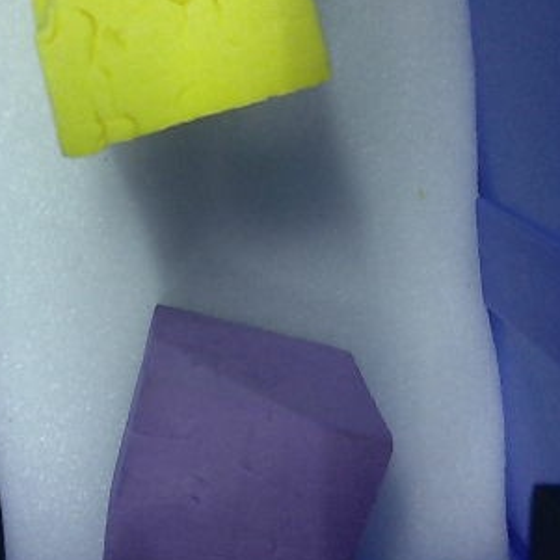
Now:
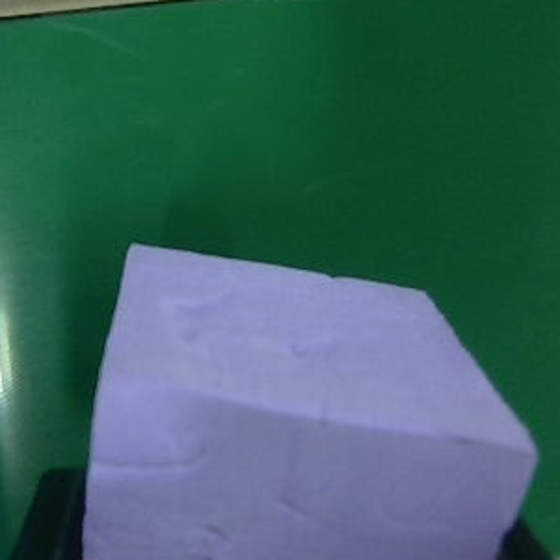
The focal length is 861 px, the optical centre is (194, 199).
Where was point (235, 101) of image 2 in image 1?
out of view
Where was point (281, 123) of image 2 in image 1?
out of view
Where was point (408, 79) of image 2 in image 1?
out of view
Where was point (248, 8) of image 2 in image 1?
out of view
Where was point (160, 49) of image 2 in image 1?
out of view
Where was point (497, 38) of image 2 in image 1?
out of view
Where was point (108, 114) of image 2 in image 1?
out of view
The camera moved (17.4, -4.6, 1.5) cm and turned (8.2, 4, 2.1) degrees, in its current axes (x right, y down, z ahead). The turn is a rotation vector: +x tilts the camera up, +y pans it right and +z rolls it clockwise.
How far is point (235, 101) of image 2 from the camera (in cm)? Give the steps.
Match in image 1: out of view, so can't triangulate
Depth by eye ≈ 19.3 cm
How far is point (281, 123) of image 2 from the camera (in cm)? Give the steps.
Match in image 1: out of view, so can't triangulate
Depth by eye ≈ 19.4 cm
